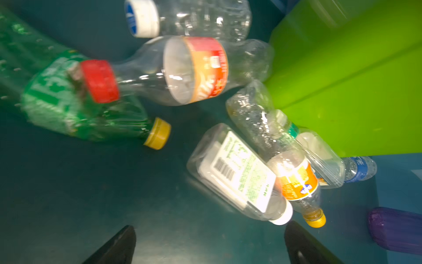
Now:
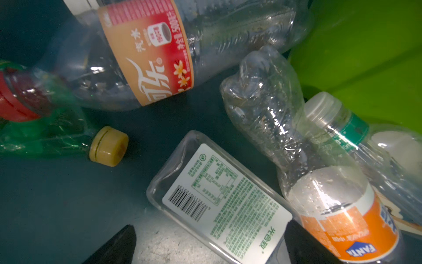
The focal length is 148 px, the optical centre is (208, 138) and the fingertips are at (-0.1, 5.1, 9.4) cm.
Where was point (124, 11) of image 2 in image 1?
[199, 44]
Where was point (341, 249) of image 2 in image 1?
[298, 191]
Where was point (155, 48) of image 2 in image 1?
[212, 69]
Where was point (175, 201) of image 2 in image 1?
[217, 168]
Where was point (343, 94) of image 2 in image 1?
[286, 111]
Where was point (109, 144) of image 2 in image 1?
[163, 131]
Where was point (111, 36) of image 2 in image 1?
[194, 57]
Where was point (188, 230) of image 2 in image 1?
[225, 187]
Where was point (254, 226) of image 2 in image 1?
[258, 183]
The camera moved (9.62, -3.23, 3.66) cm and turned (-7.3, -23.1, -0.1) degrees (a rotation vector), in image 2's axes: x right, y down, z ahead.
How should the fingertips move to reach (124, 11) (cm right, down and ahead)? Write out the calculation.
Match in image 1: (199, 44)
Lens distortion: small
Without the rotation = (199, 44) rotated by (7.3, 23.1, 0.1) degrees = (263, 8)
Shift in x = 263 - 124 = 139 px
Pixels from centre = 263 - 208 = 55 px
Depth = (focal length * move right - pixels from centre * move ahead) / shift = (148 * 9.62 - 55 * 3.66) / 139 = (1423.76 - 201.3) / 139 = 1222.46 / 139 = 8.8 cm
Right of the camera ~ -5.0 cm
Down from the camera ~ -7.1 cm
From the fingertips = (right, down, depth) - fingertips = (-5.0, -7.1, 8.8) - (-0.1, 5.1, 9.4) = (-4.9, -12.2, -0.6) cm
Would the fingertips close on that exact spot? no
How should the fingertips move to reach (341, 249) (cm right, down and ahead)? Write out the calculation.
Match in image 1: (298, 191)
Lens distortion: small
Without the rotation = (298, 191) rotated by (7.3, 23.1, 0.1) degrees = (406, 189)
Shift in x = 406 - 341 = 65 px
Pixels from centre = 406 - 208 = 198 px
Depth = (focal length * move right - pixels from centre * move ahead) / shift = (148 * 9.62 - 198 * 3.66) / 65 = (1423.76 - 724.68) / 65 = 699.08 / 65 = 10.8 cm
Right of the camera ~ 9.8 cm
Down from the camera ~ 7.6 cm
From the fingertips = (right, down, depth) - fingertips = (9.8, 7.6, 10.8) - (-0.1, 5.1, 9.4) = (9.9, 2.5, 1.4) cm
Would the fingertips close on that exact spot? no
